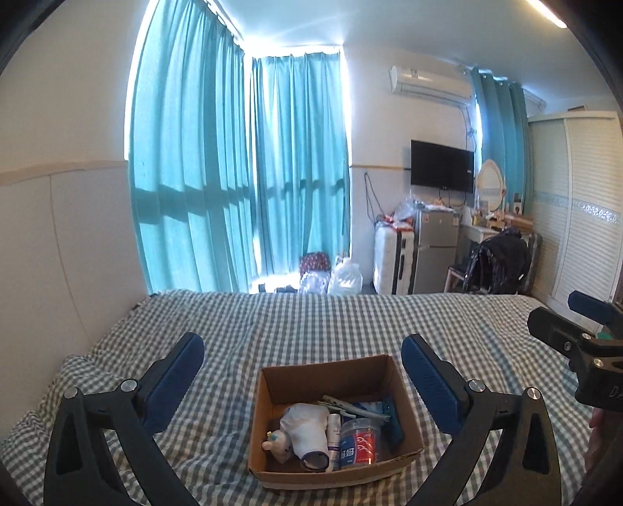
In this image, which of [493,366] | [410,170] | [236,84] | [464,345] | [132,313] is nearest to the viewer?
[493,366]

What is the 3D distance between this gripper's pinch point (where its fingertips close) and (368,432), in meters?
0.264

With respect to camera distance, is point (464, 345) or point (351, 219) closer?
point (464, 345)

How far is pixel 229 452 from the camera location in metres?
0.277

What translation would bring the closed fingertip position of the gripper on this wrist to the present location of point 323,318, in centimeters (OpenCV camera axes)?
(5.3, 9.7, 47.1)

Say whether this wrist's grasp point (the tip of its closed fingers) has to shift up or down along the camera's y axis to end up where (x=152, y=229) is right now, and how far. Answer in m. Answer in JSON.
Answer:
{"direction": "up", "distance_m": 0.195}

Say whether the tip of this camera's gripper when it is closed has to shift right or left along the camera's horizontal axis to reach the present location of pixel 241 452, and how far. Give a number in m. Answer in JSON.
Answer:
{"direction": "left", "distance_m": 0.095}

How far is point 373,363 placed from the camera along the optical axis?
36.0cm

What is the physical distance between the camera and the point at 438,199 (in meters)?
1.962

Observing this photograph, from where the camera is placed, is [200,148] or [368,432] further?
[200,148]

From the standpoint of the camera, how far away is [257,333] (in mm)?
563

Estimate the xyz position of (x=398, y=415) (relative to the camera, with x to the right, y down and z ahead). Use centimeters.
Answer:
(14.4, 22.3, 28.8)

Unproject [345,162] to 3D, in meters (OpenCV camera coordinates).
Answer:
(0.400, -0.978, 2.086)

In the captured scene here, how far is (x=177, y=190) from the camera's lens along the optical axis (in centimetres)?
100.2

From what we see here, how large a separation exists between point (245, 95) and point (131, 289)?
6.451 ft

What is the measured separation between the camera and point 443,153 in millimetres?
1770

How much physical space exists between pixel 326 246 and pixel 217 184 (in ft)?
4.411

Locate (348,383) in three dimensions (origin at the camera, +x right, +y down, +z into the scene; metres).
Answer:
(0.079, 0.202, 0.374)

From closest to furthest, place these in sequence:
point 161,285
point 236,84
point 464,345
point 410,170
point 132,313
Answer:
point 464,345 → point 132,313 → point 161,285 → point 236,84 → point 410,170

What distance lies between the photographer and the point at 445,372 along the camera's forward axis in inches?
2.78

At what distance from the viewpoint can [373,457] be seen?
0.238 metres

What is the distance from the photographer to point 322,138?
2036 millimetres

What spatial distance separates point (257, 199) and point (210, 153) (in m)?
0.948

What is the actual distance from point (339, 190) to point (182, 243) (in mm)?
1588

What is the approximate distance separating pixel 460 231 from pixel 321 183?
142.0 centimetres

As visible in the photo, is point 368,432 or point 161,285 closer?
point 368,432

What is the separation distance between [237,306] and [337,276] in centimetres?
112.3
